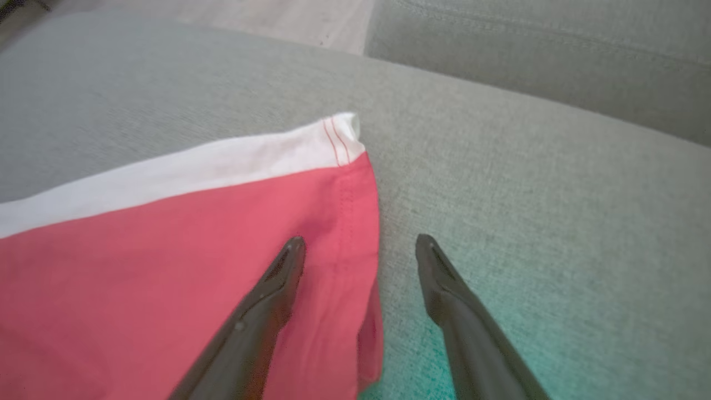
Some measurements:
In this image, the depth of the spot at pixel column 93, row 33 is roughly 28 centimetres.
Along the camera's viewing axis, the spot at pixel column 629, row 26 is 20 centimetres out.
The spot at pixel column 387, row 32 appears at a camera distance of 30 centimetres.
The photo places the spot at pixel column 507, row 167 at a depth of 13 centimetres.
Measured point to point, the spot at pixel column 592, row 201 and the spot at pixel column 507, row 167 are 4 centimetres apart.
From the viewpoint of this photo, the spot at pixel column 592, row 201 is 12 centimetres away.
